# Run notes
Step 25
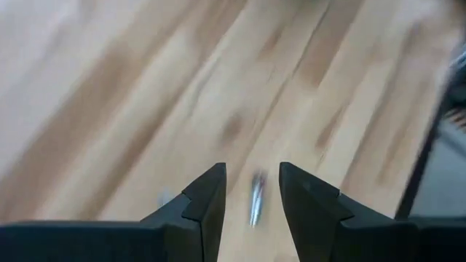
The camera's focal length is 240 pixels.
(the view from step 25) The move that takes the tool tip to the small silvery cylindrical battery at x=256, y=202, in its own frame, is 14 mm right, 107 mm down and 124 mm forward.
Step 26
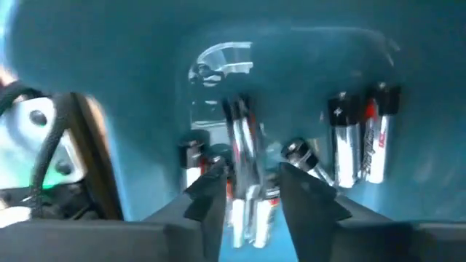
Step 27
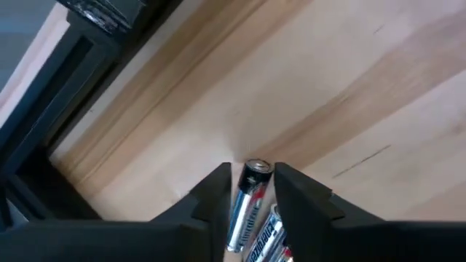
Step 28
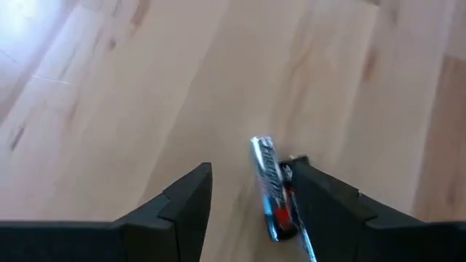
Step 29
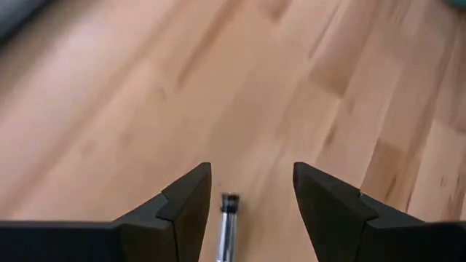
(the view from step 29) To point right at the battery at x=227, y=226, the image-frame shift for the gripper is down.
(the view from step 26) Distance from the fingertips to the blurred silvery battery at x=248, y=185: 24 mm.
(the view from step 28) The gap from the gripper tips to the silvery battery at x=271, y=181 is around 10 mm.
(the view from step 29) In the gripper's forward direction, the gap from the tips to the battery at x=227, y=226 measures 47 mm.
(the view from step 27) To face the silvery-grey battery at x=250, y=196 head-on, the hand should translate 3 mm left and 13 mm down.
